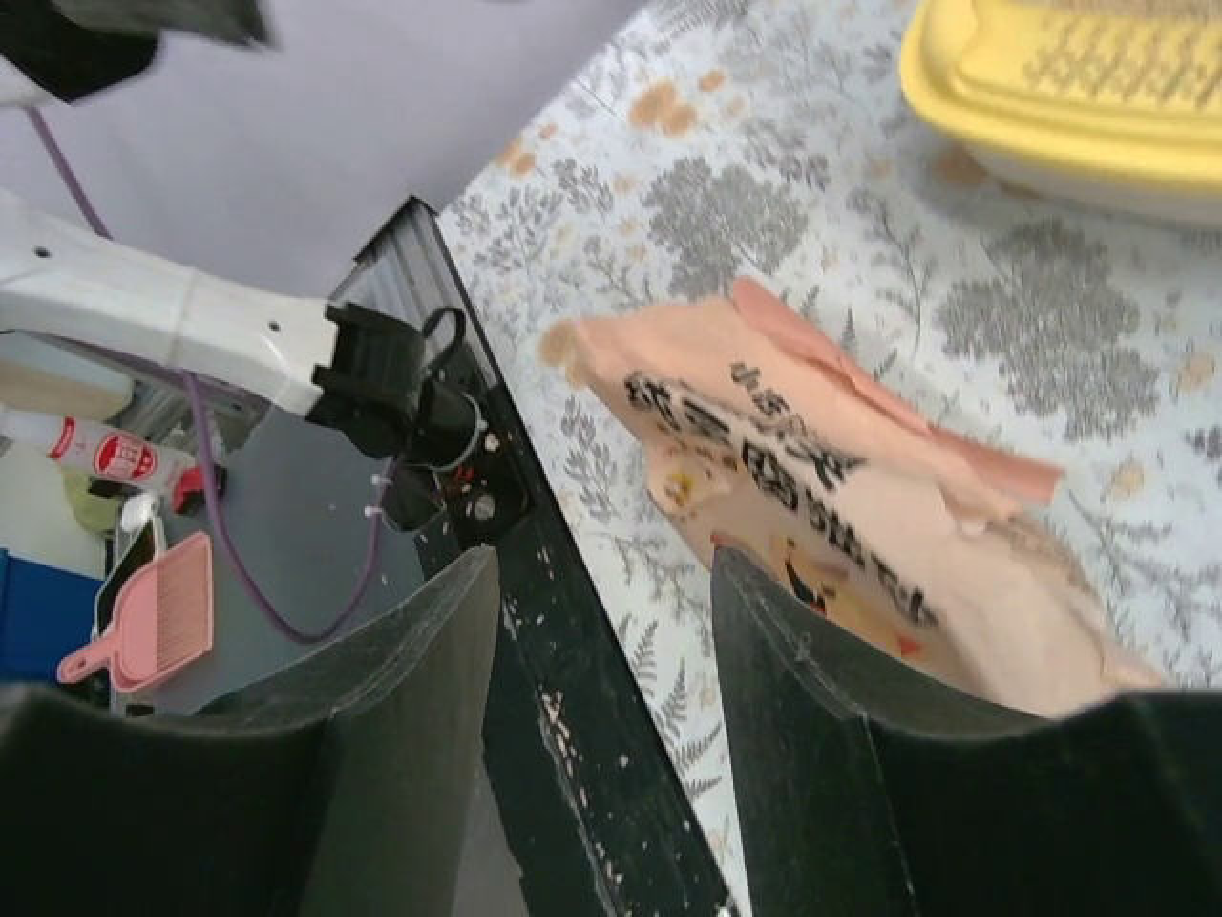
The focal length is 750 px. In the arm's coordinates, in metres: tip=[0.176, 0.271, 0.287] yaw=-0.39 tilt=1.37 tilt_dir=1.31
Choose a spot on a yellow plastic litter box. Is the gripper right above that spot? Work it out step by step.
Yellow plastic litter box: pixel (1083, 100)
Going straight down, the gripper lands at: (930, 720)
Error right in the picture ≈ 0.127 m
Error up in the picture ≈ 0.227 m
Picture right, in the arm's axes = (cos(yaw), sin(yaw)) = (cos(-0.39), sin(-0.39)) = (0.925, -0.380)
Picture up, in the arm's axes = (-sin(yaw), cos(yaw)) = (0.380, 0.925)
Move = error right * picture right + error up * picture up = 0.127 * (0.925, -0.380) + 0.227 * (0.380, 0.925) = (0.204, 0.162) m
Target = tip + move = (0.176, 0.271) + (0.204, 0.162) = (0.380, 0.433) m
Length of the move = sqrt(0.204^2 + 0.162^2) = 0.260 m
Lined up (within 0.02 m)? 0.260 >= 0.02, so no
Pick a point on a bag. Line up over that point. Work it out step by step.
Bag: pixel (783, 457)
Going straight down, the gripper lands at: (930, 720)
Error right in the picture ≈ 0.002 m
Error up in the picture ≈ 0.067 m
Picture right, in the arm's axes = (cos(yaw), sin(yaw)) = (cos(-0.39), sin(-0.39)) = (0.925, -0.380)
Picture up, in the arm's axes = (-sin(yaw), cos(yaw)) = (0.380, 0.925)
Move = error right * picture right + error up * picture up = 0.002 * (0.925, -0.380) + 0.067 * (0.380, 0.925) = (0.027, 0.061) m
Target = tip + move = (0.176, 0.271) + (0.027, 0.061) = (0.203, 0.332) m
Length of the move = sqrt(0.027^2 + 0.061^2) = 0.067 m
Lined up before moving (within 0.02 m)? 0.067 >= 0.02, so no
